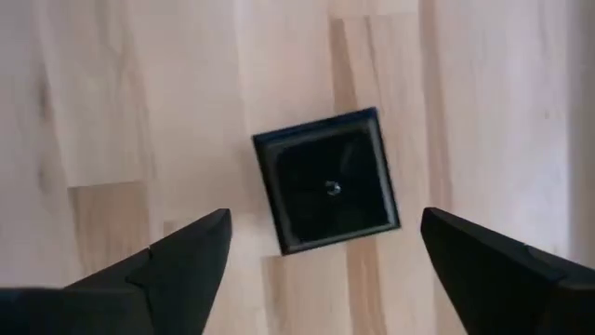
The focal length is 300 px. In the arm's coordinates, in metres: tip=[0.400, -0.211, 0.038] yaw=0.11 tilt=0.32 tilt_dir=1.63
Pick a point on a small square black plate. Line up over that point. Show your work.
Small square black plate: pixel (327, 180)
Going straight down, the gripper lands at: (323, 204)
Gap right in the image: about 0.002 m
Gap up in the image: about 0.012 m
Image right, in the arm's axes = (cos(yaw), sin(yaw)) = (cos(0.11), sin(0.11)) = (0.994, 0.110)
Image up, in the arm's axes = (-sin(yaw), cos(yaw)) = (-0.110, 0.994)
Move = gap right * image right + gap up * image up = 0.002 * (0.994, 0.110) + 0.012 * (-0.110, 0.994) = (0.001, 0.012) m
Target = tip + move = (0.400, -0.211) + (0.001, 0.012) = (0.401, -0.199) m
Distance to move = sqrt(0.001^2 + 0.012^2) = 0.012 m
Lined up before moving (within 0.02 m)? 0.012 < 0.02, so yes
